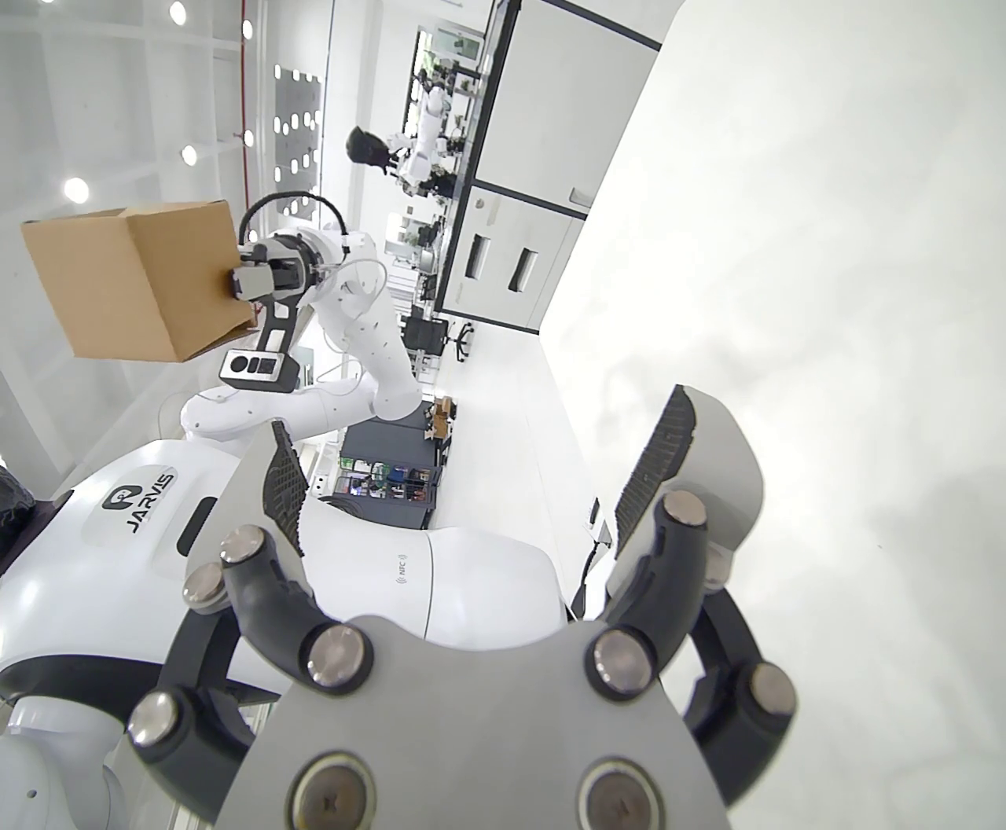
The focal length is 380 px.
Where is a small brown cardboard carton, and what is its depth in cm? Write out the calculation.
Position in the image: (137, 284)
Edges: (128, 208), (150, 360)
Apparent size = √((150 − 128)² + (360 − 208)²) = 154 px
Real size ≈ 8.4 cm
Distance from the camera = focal length × real size ÷ apparent size = 380 × 8.4 ÷ 154 = 20.7 cm
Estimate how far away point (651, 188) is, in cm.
50.2
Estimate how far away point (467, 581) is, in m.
0.47
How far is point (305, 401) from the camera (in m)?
0.62
